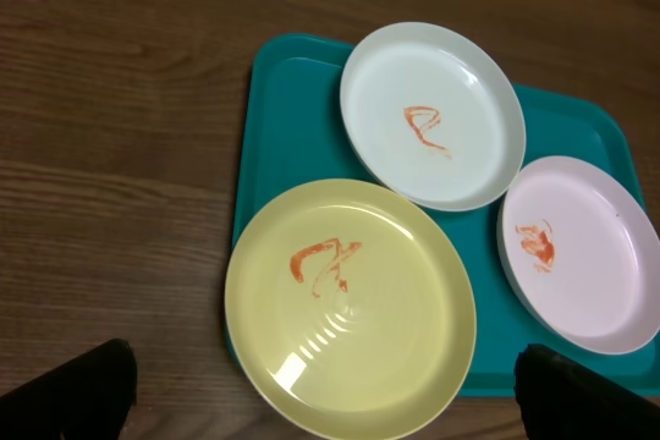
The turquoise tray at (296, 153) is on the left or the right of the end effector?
left
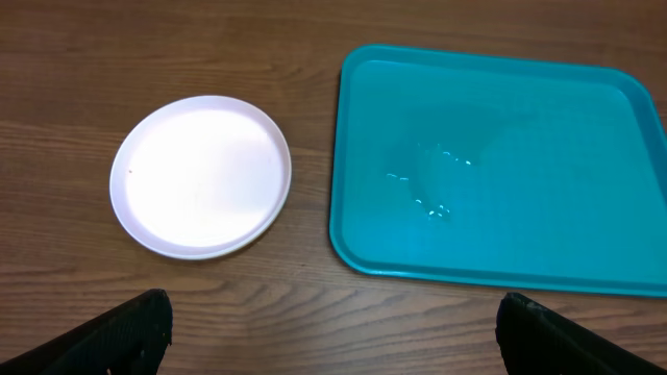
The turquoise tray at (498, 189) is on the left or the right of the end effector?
right
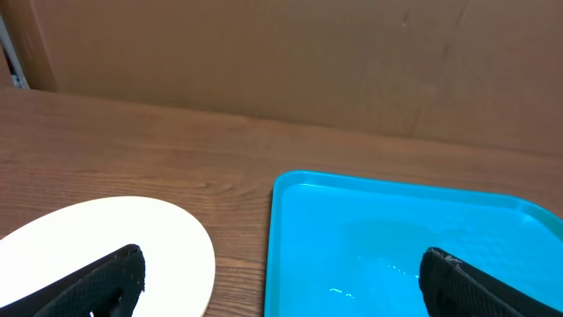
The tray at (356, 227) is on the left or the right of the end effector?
right
